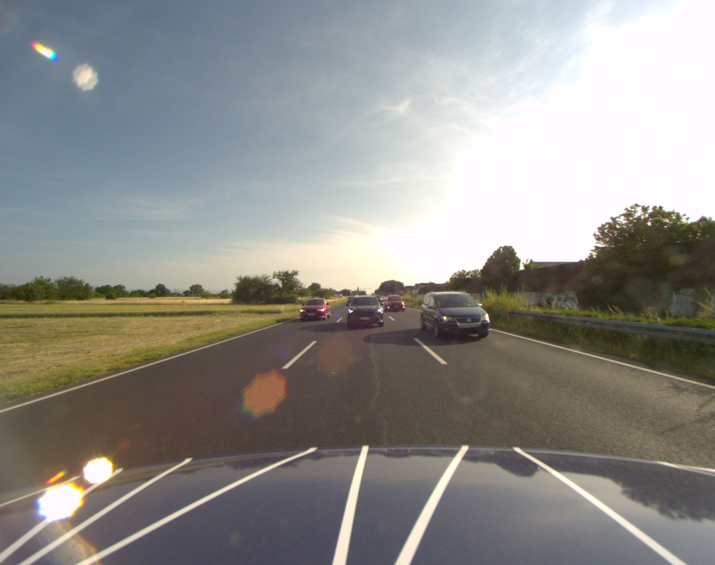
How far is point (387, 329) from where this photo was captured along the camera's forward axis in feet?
45.7

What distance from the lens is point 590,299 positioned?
34.3 meters

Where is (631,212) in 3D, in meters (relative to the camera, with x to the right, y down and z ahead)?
(26.53, -6.70, 28.26)

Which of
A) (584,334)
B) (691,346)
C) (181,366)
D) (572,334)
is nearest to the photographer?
(691,346)

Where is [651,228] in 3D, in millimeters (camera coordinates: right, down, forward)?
(25996, -4738, 25685)

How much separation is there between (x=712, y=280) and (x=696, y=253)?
4483mm

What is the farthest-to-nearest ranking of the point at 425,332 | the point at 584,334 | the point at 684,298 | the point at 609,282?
1. the point at 609,282
2. the point at 684,298
3. the point at 425,332
4. the point at 584,334

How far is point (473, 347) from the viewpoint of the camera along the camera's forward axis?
868 cm

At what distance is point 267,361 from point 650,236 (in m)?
34.0

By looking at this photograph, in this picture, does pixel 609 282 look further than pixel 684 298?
Yes

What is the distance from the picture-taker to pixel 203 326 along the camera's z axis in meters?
24.5

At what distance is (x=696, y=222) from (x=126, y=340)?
157 ft

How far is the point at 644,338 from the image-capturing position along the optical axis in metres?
6.98

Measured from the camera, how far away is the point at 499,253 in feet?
188

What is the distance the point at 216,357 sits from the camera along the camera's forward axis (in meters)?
8.83

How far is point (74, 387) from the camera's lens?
6110mm

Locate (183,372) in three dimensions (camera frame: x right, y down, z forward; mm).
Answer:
(-4207, 2194, 7126)

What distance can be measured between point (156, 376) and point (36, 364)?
345 inches

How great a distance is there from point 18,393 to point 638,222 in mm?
42443

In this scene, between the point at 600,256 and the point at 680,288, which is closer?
the point at 680,288

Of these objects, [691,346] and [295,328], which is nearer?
[691,346]

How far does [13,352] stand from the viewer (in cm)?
1397

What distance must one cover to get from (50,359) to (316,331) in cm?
1082
